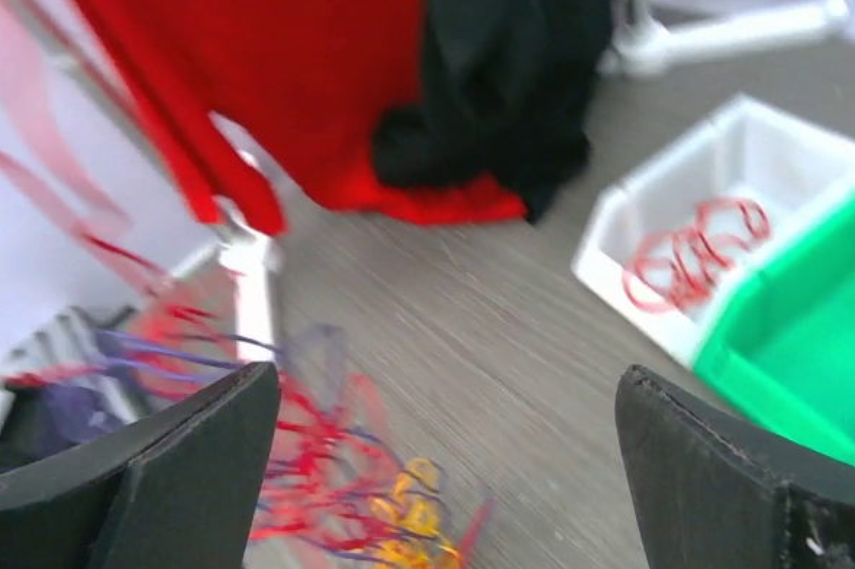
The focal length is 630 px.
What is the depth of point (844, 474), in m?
0.082
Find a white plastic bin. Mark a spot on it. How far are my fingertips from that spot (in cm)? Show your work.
Where the fingertips would meet: pixel (441, 377), depth: about 14.9 cm
White plastic bin: pixel (754, 152), depth: about 48.9 cm
Ahead = object depth - fingertip depth = 48.9 - 14.9 = 34.0 cm
Right of the fingertips: about 23.8 cm
Down from the fingertips: about -13.5 cm
Total distance = sqrt(ahead^2 + right^2 + down^2) = sqrt(34.0^2 + 23.8^2 + (-13.5)^2) = 43.6 cm
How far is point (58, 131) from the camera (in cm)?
63.9
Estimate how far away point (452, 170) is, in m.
0.580
